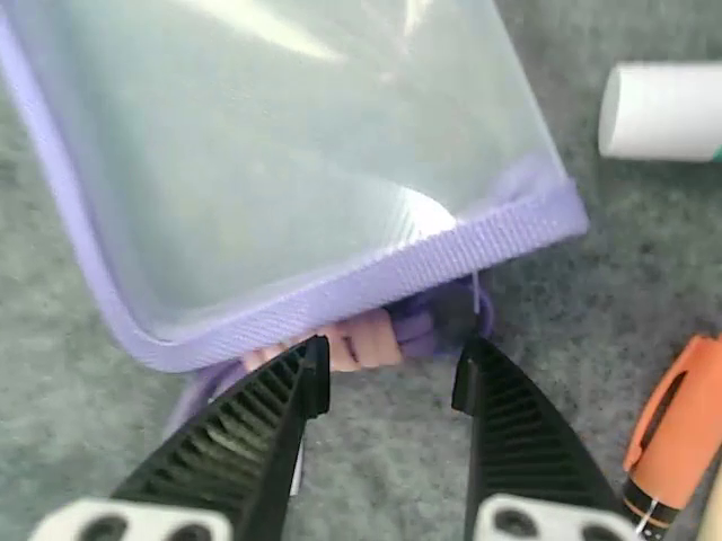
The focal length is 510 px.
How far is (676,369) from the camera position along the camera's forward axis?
0.393 feet

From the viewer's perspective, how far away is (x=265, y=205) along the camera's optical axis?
0.484ft

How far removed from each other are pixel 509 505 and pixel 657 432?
62 millimetres

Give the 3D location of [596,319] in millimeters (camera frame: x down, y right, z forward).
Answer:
(12, 56, 128)

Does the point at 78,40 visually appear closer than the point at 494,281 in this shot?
No

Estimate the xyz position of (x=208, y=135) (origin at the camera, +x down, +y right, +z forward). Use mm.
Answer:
(-40, -49, 151)

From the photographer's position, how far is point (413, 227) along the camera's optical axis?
0.138m

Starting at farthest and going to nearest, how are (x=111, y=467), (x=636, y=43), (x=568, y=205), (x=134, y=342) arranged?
1. (x=111, y=467)
2. (x=134, y=342)
3. (x=636, y=43)
4. (x=568, y=205)

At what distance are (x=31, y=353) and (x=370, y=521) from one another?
124 mm

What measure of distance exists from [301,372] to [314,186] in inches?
2.19

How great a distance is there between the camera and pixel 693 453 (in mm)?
113

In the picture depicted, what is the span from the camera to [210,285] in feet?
0.502

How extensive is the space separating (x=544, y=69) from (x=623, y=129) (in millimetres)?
31

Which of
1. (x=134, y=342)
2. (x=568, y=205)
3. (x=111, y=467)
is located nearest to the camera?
(x=568, y=205)

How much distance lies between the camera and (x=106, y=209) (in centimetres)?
15.9

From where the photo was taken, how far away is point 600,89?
0.126 m

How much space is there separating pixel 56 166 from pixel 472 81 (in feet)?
0.403

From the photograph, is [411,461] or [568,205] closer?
[568,205]

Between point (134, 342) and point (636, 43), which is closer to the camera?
point (636, 43)

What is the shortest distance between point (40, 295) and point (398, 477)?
12.9 centimetres

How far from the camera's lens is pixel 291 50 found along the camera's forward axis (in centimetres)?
14.4

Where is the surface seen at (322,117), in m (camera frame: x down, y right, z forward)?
(-0.043, -0.014, 0.143)

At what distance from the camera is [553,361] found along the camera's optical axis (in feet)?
0.428
